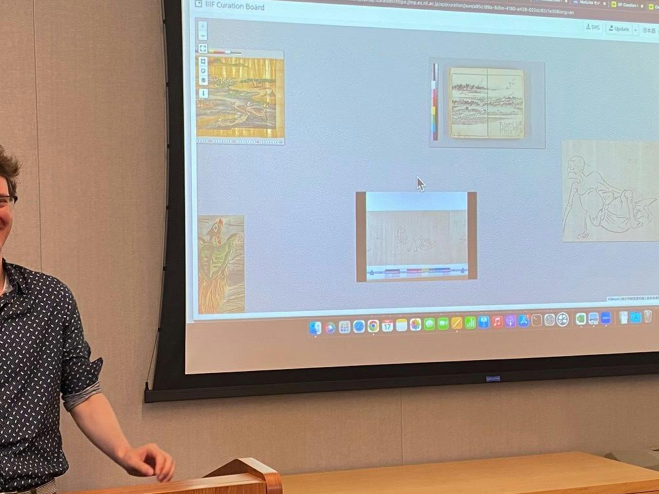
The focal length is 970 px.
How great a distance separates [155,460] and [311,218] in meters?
1.21

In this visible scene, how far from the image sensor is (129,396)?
2875mm

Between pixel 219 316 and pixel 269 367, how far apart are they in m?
0.23

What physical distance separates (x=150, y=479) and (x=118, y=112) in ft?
3.56

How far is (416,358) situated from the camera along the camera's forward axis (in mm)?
3166

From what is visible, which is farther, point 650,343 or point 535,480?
point 650,343

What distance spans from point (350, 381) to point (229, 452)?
0.44m

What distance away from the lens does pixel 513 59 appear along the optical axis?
332 centimetres

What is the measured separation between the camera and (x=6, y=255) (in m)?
2.75

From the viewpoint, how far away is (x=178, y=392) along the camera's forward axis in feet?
9.46

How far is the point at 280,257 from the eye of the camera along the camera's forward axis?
2995 mm

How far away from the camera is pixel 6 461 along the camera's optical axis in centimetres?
204

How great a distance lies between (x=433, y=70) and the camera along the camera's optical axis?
3.21 metres

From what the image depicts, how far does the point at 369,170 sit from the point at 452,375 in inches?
28.5

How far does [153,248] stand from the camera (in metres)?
2.92

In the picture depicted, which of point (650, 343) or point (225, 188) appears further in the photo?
point (650, 343)

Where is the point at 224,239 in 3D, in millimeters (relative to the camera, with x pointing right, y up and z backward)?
(-317, 23, -2930)

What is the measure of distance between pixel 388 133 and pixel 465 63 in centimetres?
37

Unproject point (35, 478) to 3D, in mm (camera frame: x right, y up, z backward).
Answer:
(-656, -516, -2111)

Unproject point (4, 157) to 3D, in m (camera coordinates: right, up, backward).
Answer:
(-0.72, 0.20, -2.12)

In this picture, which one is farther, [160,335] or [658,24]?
[658,24]
